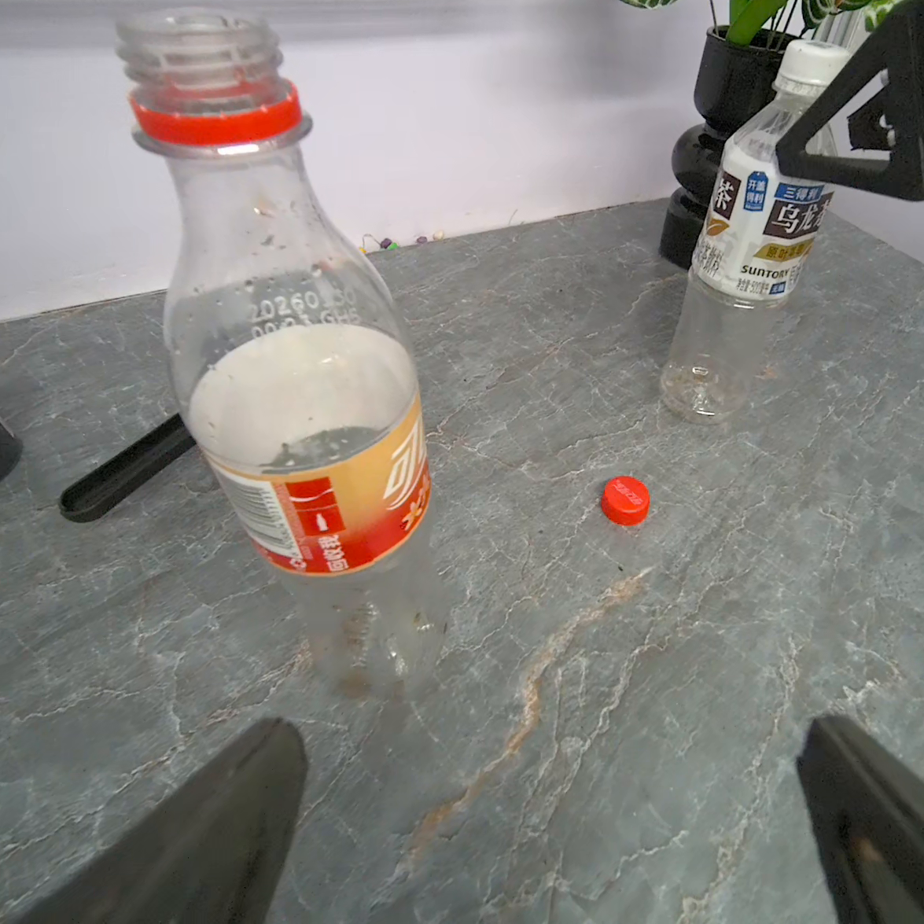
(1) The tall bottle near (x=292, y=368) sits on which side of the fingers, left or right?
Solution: Left
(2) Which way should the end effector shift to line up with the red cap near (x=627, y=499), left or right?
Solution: Right
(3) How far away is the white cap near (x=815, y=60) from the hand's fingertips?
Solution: ~31.2 centimetres
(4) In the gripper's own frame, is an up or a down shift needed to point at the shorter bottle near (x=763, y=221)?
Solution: Up
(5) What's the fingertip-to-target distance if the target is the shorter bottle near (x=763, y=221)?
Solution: ~29.2 centimetres
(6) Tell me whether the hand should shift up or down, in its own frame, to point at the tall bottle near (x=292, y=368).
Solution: Up
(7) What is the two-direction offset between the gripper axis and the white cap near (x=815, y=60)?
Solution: Right by 13.4 centimetres, up by 12.9 centimetres
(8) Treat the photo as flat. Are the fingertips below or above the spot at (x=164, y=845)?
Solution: Above
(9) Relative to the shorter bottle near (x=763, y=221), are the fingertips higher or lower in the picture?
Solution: Lower
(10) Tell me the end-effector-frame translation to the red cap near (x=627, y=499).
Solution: Right by 5.2 centimetres, down by 8.6 centimetres, forward by 21.3 centimetres
